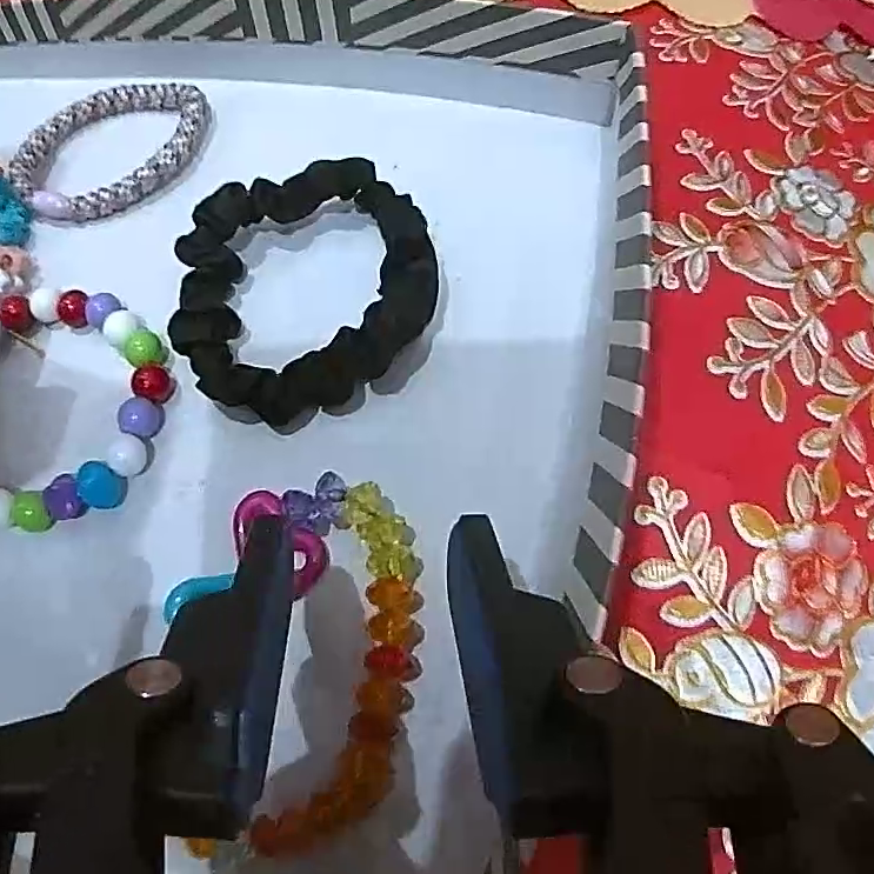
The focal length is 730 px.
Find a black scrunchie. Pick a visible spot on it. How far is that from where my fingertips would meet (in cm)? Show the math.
Where the fingertips would meet: pixel (364, 556), depth ≈ 12.9 cm
Black scrunchie: pixel (204, 331), depth ≈ 16.6 cm
Forward = object depth − fingertip depth = 16.6 − 12.9 = 3.7 cm
Right of the fingertips ≈ -3.7 cm
Down from the fingertips ≈ -4.2 cm
Distance = √(forward² + right² + down²) = √(3.7² + (-3.7)² + (-4.2)²) = 6.7 cm
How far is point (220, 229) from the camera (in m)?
0.173
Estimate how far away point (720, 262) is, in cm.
16.9
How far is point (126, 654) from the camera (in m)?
0.140
